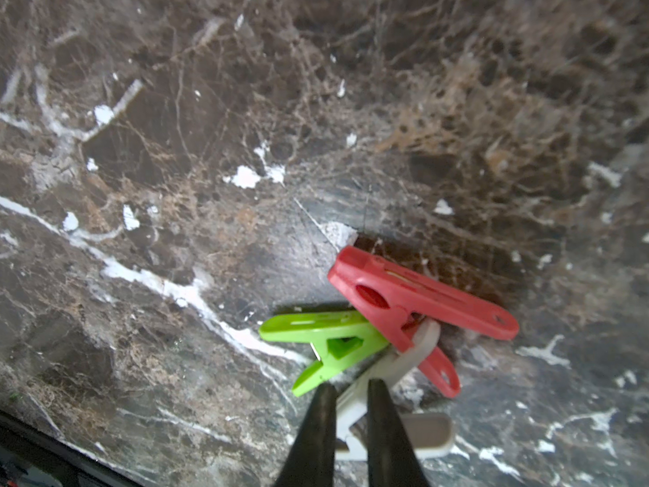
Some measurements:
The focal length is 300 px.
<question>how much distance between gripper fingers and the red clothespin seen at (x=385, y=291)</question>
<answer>That's about 35 millimeters.</answer>
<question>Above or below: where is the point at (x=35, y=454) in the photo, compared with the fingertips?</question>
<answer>The point at (x=35, y=454) appears below the fingertips in the photo.</answer>
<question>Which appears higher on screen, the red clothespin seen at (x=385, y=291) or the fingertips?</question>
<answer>The red clothespin seen at (x=385, y=291) is higher in the image.</answer>
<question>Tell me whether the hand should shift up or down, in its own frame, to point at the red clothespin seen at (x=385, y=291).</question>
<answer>The gripper should go up.</answer>
